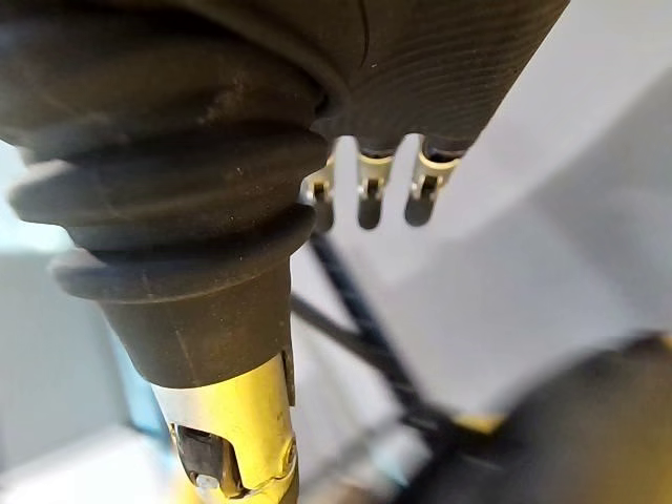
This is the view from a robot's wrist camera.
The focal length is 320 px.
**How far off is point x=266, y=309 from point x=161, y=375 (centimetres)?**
2.7 cm

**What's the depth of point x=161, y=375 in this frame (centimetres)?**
7.0 cm

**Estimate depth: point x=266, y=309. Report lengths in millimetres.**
70 mm

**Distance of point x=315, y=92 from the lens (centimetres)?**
6.1 cm

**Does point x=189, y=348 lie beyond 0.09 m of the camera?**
No

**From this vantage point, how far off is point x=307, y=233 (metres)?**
0.070 m

